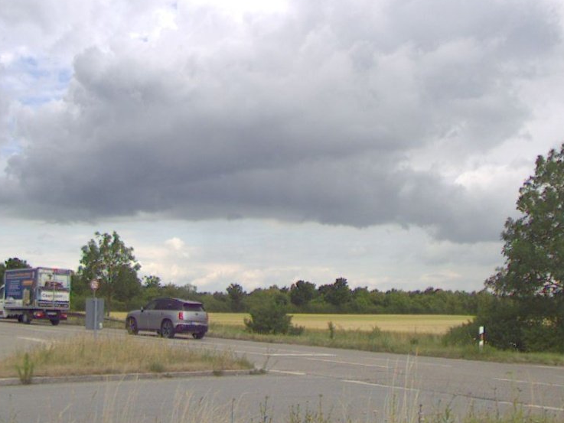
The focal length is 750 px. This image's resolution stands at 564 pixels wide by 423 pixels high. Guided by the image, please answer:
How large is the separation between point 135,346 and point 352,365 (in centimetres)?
480

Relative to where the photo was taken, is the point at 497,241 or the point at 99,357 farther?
the point at 497,241

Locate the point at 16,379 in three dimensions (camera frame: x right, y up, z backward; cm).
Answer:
(-424, -257, -1155)

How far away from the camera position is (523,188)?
3166 centimetres

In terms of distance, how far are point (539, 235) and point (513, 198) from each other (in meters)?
1.92

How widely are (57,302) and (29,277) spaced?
215 cm

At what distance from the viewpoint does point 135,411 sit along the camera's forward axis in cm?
888

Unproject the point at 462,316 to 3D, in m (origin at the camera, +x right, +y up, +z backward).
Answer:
(8.04, -4.58, -34.23)

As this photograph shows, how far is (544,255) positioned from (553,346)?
20.1 feet

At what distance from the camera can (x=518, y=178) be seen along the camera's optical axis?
33147 mm

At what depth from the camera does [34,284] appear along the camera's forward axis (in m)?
40.6

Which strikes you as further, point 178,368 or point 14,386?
point 178,368

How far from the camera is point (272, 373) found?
13469 millimetres

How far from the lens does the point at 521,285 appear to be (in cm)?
3131

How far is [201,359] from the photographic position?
1413 cm

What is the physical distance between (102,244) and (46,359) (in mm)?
43621

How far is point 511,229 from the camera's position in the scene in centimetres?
3283

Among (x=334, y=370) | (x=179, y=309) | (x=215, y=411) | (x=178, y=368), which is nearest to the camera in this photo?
(x=215, y=411)

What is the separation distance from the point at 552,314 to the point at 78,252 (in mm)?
35348

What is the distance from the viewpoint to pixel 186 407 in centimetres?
925

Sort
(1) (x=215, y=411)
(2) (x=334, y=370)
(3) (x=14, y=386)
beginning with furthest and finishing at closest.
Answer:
(2) (x=334, y=370)
(3) (x=14, y=386)
(1) (x=215, y=411)

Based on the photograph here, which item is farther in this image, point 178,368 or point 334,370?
point 334,370

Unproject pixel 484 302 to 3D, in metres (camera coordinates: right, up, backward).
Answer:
(8.75, -3.86, -33.38)
